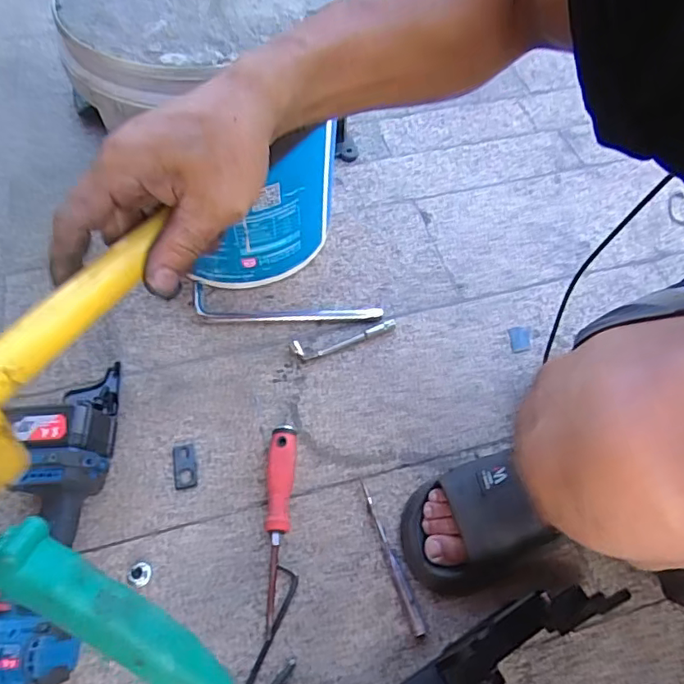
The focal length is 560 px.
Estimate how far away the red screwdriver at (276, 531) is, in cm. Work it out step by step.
Edge pixels: (284, 426), (266, 637)
Real size across the view ≈ 22.6 cm
Size in pixels = sqrt((284 - 266)^2 + (637 - 426)^2) = 212 px
Depth = focal length * real size / size in pixels = 560 * 22.6 / 212 = 59.7 cm
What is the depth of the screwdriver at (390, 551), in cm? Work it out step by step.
Edge pixels: (362, 480), (420, 639)
Real size across the view ≈ 17.8 cm
Size in pixels = sqrt((420 - 362)^2 + (639 - 480)^2) = 169 px
Depth = focal length * real size / size in pixels = 560 * 17.8 / 169 = 59.0 cm
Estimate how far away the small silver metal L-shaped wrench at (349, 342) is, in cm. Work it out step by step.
Edge pixels: (291, 351), (395, 327)
Real size across the view ≈ 13.7 cm
Size in pixels = sqrt((395 - 291)^2 + (351 - 327)^2) = 107 px
Depth = focal length * real size / size in pixels = 560 * 13.7 / 107 = 71.7 cm
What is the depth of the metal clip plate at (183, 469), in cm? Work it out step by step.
Edge pixels: (183, 444), (186, 490)
Real size across the view ≈ 5.2 cm
Size in pixels = sqrt((186 - 183)^2 + (490 - 444)^2) = 46 px
Depth = focal length * real size / size in pixels = 560 * 5.2 / 46 = 63.3 cm
